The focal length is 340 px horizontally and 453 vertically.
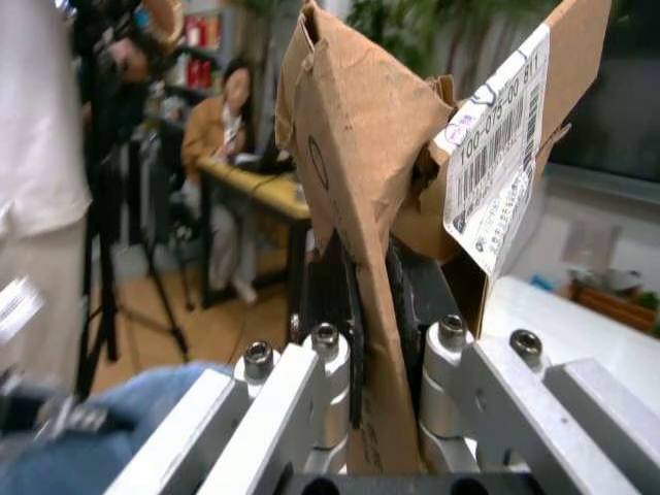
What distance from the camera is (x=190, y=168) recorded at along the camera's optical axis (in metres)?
2.12

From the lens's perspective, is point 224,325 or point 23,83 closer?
point 23,83

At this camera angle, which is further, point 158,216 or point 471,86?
point 471,86

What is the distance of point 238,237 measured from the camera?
212.3cm

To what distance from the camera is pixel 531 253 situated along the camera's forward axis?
238.1 cm

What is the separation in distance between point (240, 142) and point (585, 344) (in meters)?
2.04

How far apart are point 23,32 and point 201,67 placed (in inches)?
87.03

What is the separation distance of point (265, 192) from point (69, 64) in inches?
36.47

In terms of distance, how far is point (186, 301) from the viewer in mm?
2136

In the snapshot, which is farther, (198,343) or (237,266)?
(237,266)

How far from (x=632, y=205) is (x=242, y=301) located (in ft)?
8.15

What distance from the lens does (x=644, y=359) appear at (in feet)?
2.17

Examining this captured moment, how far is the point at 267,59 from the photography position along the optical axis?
3459 mm

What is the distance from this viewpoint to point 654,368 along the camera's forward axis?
64.0cm

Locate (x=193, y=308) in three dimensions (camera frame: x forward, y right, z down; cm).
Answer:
(215.8, -86.4, 28.6)

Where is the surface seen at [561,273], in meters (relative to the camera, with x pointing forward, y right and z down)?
(2.260, 1.602, 0.123)

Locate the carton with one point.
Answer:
(413, 195)

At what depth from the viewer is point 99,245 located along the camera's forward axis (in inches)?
32.04
